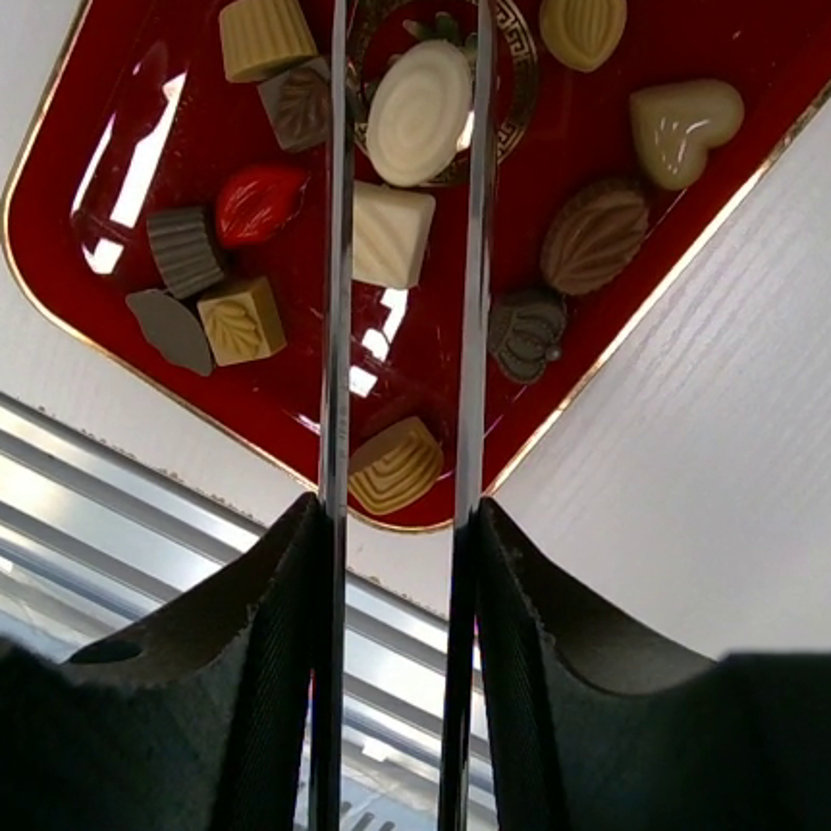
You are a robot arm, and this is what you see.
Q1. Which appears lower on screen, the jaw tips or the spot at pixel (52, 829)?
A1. the spot at pixel (52, 829)

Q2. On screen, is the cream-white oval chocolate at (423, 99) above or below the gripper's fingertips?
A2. above

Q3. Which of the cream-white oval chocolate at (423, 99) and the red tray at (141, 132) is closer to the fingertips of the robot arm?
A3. the cream-white oval chocolate

